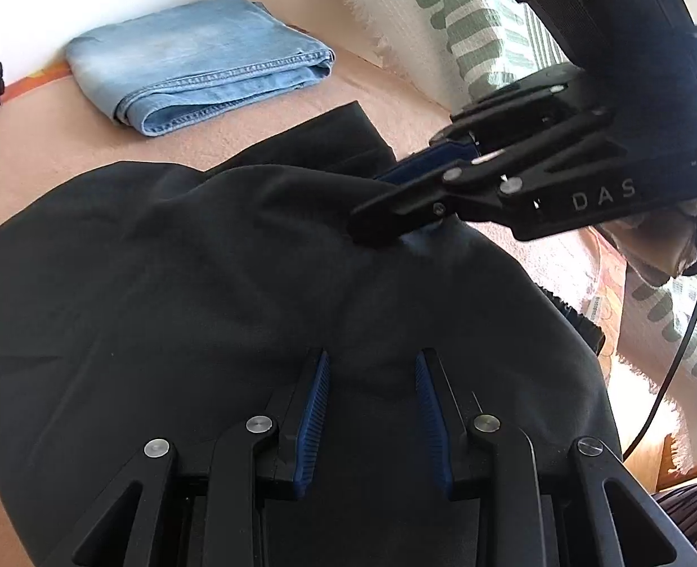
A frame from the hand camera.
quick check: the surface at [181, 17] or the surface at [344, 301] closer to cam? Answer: The surface at [344, 301] is closest.
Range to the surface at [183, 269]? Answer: The depth is 140 millimetres.
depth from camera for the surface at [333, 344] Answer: Somewhere near 132 millimetres.
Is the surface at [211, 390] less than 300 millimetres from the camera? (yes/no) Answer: yes
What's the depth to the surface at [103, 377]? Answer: Around 114 millimetres.
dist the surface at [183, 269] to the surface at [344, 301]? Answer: approx 72 millimetres
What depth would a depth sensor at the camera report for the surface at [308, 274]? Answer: 141 millimetres.
